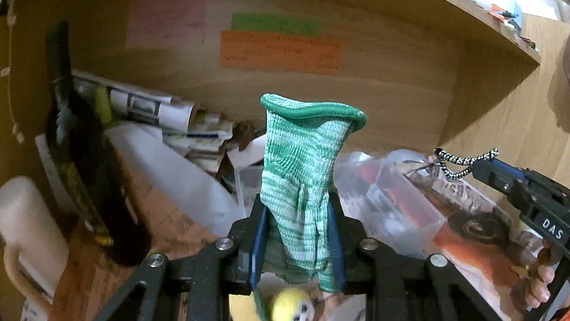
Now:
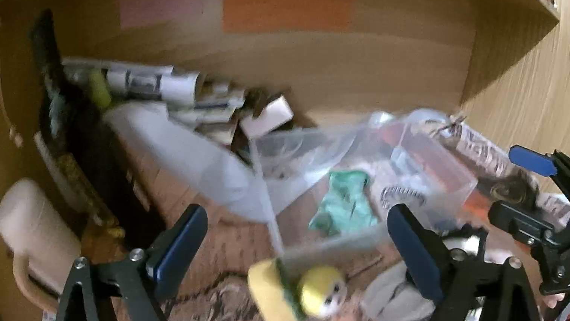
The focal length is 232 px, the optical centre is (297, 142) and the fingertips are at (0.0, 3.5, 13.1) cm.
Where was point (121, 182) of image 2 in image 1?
[115, 194]
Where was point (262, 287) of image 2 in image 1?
[237, 299]
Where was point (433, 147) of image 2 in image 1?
[407, 185]
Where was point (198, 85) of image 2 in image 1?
[192, 114]
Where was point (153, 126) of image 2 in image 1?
[148, 147]
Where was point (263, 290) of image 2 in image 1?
[237, 303]
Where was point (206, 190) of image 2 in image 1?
[192, 212]
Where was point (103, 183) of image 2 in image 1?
[98, 193]
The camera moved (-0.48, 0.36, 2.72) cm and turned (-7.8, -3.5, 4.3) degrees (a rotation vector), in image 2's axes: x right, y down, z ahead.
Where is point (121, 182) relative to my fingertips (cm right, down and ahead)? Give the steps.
Match in image 1: (115, 194)
Lens distortion: too large to triangulate
Estimated depth ≈ 18.4 cm
Right of the camera ≈ -18.0 cm
Down from the camera ≈ 4.0 cm
From the fingertips = (right, down, depth) - fingertips = (-18.0, 4.0, 18.4) - (0.0, 3.5, 13.1) = (-18.0, 0.5, 5.3) cm
Between the fingers? no
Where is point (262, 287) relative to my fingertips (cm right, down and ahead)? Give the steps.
Match in image 1: (237, 299)
Lens distortion: too large to triangulate
Estimated depth ≈ 15.0 cm
Right of the camera ≈ -2.6 cm
Down from the camera ≈ 11.0 cm
From the fingertips = (right, down, depth) - fingertips = (-2.6, 11.0, 15.0) - (0.0, 3.5, 13.1) = (-2.6, 7.5, 1.9) cm
Between the fingers? no
